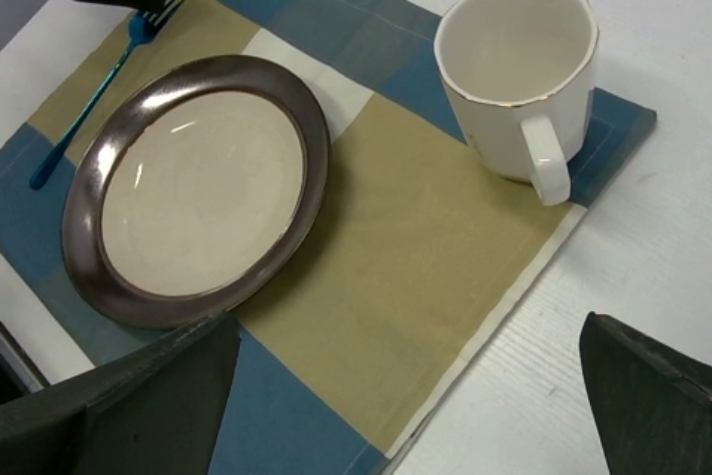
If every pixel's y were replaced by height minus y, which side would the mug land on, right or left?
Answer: Right.
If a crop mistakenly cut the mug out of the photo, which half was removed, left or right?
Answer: Right.
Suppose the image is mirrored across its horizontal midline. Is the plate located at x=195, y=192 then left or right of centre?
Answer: Left.
